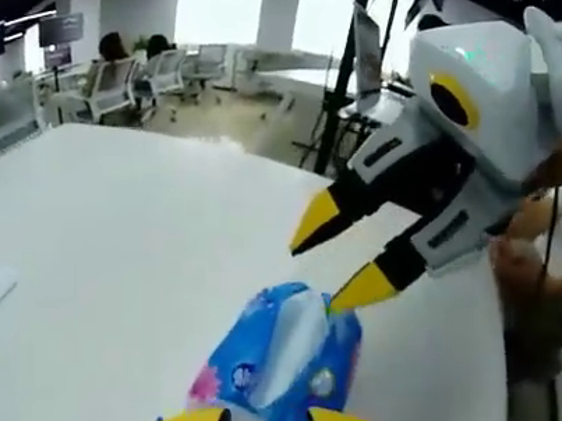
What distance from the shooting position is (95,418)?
152mm

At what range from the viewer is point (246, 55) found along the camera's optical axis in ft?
12.85

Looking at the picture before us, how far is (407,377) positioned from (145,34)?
16.670 feet

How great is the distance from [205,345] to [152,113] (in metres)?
3.51

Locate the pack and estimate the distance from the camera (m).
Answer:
(281, 356), 0.177 m

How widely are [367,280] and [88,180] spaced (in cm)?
49.5

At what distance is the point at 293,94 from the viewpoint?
1835 millimetres

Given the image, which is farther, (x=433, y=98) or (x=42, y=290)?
(x=42, y=290)

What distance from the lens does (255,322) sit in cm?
20.0

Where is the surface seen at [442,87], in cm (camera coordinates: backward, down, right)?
(-10.2, -5.5, 6.6)

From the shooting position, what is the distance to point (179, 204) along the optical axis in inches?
16.02

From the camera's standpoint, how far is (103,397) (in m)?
0.17

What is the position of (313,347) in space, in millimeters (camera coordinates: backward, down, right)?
(-184, 93, 23)

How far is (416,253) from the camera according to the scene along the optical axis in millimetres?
146

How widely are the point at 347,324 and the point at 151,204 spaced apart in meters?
0.32

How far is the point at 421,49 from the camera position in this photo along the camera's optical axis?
0.10 metres

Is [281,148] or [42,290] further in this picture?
[281,148]
